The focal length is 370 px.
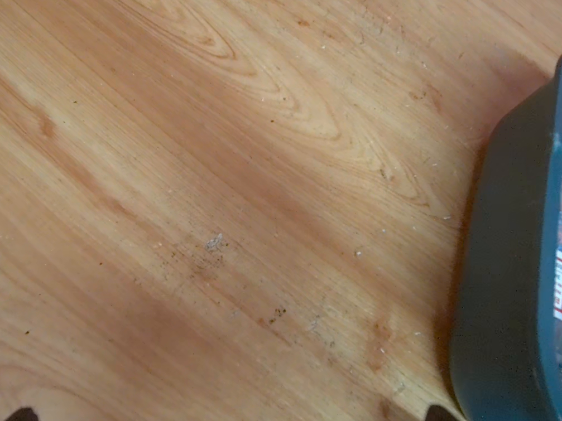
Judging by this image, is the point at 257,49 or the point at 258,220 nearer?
the point at 258,220

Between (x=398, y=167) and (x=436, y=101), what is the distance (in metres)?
0.07

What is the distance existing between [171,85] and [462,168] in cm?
21.0

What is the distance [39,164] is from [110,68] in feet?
0.23

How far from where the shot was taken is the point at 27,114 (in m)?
0.19

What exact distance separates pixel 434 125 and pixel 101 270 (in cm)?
24.8

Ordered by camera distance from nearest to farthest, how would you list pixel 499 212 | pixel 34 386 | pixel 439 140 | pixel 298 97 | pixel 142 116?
pixel 34 386 < pixel 142 116 < pixel 499 212 < pixel 298 97 < pixel 439 140

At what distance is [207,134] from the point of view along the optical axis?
0.22m

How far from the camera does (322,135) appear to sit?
253 millimetres

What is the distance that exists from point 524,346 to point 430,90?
0.20 metres

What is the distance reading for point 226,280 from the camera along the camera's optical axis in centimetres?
19.5

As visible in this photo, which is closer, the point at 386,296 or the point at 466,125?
the point at 386,296

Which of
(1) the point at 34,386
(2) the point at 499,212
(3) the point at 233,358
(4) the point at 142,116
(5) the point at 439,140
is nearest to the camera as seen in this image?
(1) the point at 34,386

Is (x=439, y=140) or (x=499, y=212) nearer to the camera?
(x=499, y=212)

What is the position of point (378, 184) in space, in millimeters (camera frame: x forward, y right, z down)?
(256, 61, -16)

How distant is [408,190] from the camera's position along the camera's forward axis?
10.36 inches

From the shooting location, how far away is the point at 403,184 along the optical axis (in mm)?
263

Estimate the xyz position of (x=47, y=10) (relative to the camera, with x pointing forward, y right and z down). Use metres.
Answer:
(0.211, -0.142, -0.114)

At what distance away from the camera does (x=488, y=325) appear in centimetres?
19.6

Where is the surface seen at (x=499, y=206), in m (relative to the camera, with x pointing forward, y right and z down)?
(0.233, 0.122, -0.002)

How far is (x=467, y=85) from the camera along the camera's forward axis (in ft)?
1.07

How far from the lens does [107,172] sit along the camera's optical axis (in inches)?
7.53

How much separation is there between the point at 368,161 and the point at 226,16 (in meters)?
0.14
